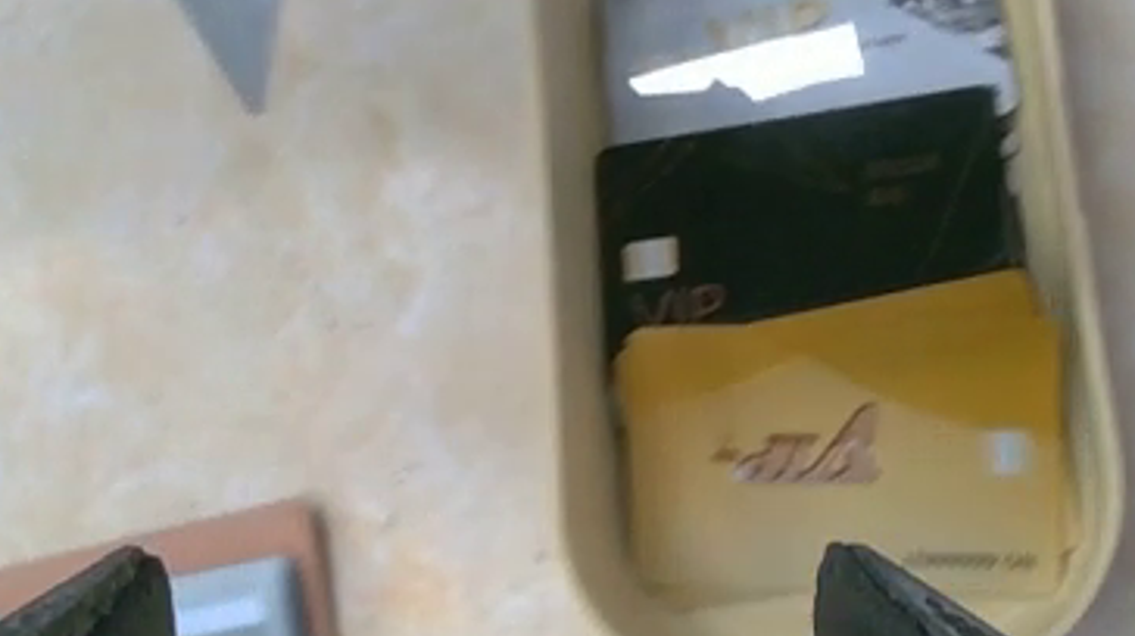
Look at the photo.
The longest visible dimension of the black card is 8.4 centimeters.
